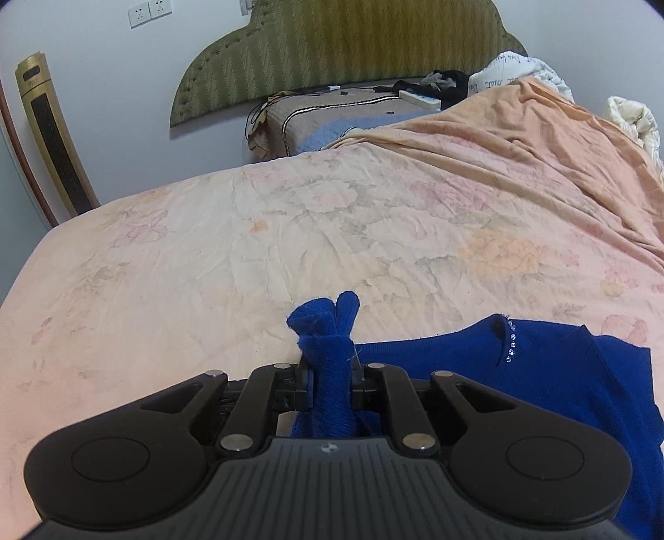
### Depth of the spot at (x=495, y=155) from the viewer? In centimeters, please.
45.4 cm.

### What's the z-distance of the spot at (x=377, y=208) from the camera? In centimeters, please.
39.7 cm.

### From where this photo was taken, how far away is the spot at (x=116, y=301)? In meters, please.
0.320 m.

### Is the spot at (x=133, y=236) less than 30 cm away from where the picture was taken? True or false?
False.

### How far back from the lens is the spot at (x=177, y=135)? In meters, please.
1.093 m.

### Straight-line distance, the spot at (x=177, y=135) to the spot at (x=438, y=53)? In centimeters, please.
129.6 cm.

